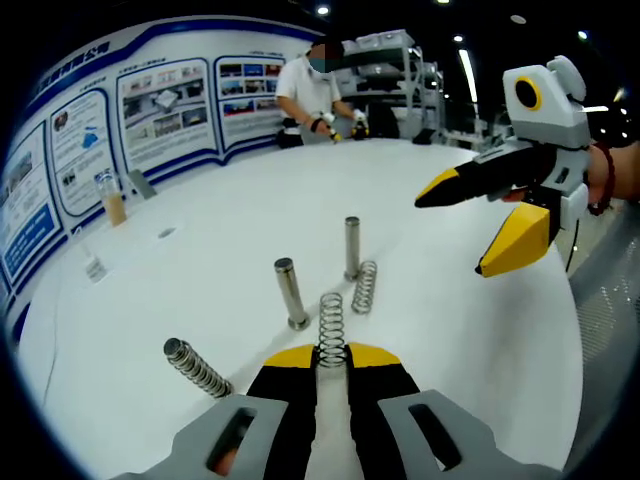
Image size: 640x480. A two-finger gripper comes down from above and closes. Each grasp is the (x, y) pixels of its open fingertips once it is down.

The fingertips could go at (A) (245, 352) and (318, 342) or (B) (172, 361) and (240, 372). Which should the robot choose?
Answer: B

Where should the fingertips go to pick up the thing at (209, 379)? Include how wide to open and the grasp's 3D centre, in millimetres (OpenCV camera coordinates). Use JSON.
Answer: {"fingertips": [[173, 394], [231, 348]], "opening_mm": 51, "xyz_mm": [-71, 73, 90]}

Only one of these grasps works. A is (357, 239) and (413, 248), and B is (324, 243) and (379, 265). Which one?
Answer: B

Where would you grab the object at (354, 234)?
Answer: [[326, 257], [379, 256]]

